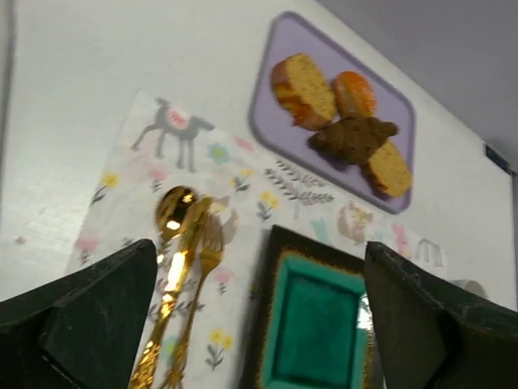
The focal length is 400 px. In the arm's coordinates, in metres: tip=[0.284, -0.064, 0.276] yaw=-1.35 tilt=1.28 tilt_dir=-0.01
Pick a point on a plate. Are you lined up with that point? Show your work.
Plate: at (313, 367)
Spot straight below the gripper: (89, 296)
Gap right in the image ~ 0.253 m
Gap up in the image ~ -0.069 m
Image right, in the arm's axes = (cos(yaw), sin(yaw)) = (cos(-1.35), sin(-1.35)) = (0.219, -0.976)
Image up, in the arm's axes = (-sin(yaw), cos(yaw)) = (0.976, 0.219)
Move = gap right * image right + gap up * image up = 0.253 * (0.219, -0.976) + (-0.069) * (0.976, 0.219) = (-0.012, -0.262) m
Target = tip + move = (0.284, -0.064) + (-0.012, -0.262) = (0.272, -0.326) m
Distance to move = sqrt((-0.012)**2 + (-0.262)**2) = 0.262 m
Lined up (within 0.02 m)? 0.262 >= 0.02, so no
